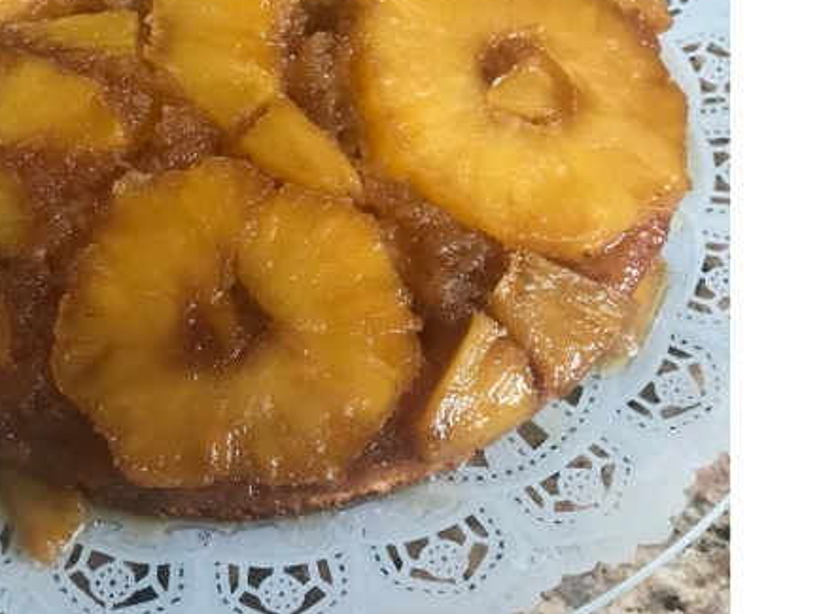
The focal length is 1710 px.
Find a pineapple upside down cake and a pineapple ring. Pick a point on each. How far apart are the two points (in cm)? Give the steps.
Pineapple upside down cake: at (222, 142), depth ≈ 43.6 cm
Pineapple ring: at (224, 356), depth ≈ 39.6 cm
Gap in the image plane ≈ 5.1 cm
Depth gap = 43.6 - 39.6 = 4.0 cm
Total distance = √(gap in the image plane² + depth gap²) = √(5.1² + 4.0²) = 6.5 cm
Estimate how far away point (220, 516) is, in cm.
41.2
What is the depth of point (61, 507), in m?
0.409
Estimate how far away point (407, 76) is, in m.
0.434
